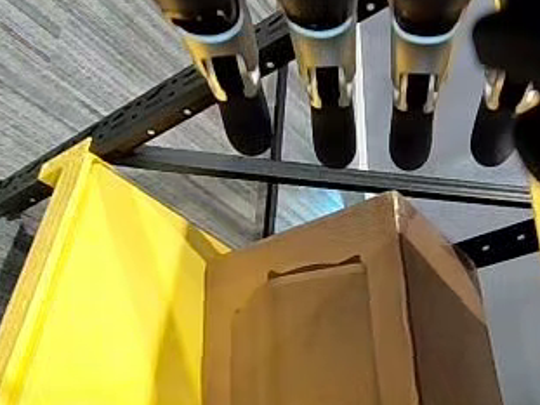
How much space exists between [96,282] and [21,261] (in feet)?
0.621

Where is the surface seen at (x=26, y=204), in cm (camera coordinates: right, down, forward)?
(-27.9, 0.9, 71.8)

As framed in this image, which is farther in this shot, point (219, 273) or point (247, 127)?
point (219, 273)

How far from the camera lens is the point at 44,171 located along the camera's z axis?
0.681m

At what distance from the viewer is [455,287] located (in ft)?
1.884

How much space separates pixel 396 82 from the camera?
0.147 m

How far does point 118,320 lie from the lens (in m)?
0.541

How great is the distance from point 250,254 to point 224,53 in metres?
0.522

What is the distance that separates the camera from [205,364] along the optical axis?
0.588 metres

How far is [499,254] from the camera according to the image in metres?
0.704

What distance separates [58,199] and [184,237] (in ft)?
0.428

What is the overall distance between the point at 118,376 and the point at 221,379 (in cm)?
10.4

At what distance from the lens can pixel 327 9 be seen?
0.132m

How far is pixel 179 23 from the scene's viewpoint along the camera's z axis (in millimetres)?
128

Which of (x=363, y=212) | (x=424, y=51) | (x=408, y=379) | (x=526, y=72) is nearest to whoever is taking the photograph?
(x=526, y=72)

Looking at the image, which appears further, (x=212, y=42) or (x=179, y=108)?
(x=179, y=108)

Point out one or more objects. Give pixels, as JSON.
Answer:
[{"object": "black frame bar", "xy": [294, 171]}]

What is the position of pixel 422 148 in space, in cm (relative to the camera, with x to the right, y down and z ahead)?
(4.7, -1.7, 16.1)
